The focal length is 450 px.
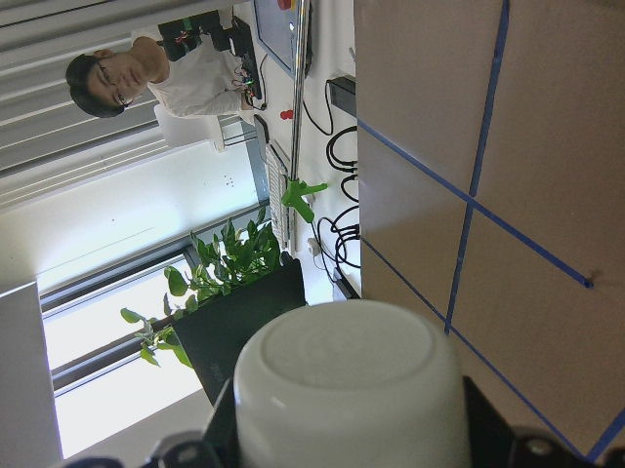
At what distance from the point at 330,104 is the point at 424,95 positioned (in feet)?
1.301

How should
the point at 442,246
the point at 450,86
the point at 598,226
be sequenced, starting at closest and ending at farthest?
the point at 598,226
the point at 450,86
the point at 442,246

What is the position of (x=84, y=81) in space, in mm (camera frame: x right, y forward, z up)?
(-647, 1275, 430)

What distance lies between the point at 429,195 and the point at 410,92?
0.448 ft

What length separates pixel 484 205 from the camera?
0.515 meters

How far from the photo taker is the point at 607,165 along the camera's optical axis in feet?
1.196

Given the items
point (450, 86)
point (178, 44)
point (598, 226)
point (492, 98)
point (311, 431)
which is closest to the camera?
point (311, 431)

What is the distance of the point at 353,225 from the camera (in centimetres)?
93.5

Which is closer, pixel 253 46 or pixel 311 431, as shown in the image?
pixel 311 431

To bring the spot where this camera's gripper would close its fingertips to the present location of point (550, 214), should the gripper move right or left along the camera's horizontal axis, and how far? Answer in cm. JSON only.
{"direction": "right", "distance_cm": 21.5}

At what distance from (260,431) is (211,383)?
1.145 m

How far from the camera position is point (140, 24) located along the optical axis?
441 mm

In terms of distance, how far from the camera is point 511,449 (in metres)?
0.107

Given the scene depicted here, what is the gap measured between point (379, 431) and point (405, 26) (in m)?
0.506

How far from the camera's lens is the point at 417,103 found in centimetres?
54.6

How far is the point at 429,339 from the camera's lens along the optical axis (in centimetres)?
11.0

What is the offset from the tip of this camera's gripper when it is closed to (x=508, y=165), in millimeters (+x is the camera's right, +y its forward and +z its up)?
(184, 299, 127)

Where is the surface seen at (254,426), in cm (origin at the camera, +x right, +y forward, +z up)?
(-1.4, 10.2, -4.3)

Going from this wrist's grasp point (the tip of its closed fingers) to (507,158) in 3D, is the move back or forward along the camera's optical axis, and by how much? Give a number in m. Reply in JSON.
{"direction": "forward", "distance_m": 0.296}

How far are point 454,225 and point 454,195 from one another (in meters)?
0.045

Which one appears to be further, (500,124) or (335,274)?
(335,274)

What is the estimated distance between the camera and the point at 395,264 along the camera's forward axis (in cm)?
76.8

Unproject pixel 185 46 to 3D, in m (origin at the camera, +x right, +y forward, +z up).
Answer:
(-0.330, 1.156, 0.479)

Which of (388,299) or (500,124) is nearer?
(500,124)

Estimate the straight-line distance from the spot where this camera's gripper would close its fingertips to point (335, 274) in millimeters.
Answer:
1107

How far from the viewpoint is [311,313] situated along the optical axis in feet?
0.418

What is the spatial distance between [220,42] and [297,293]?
66.4 cm
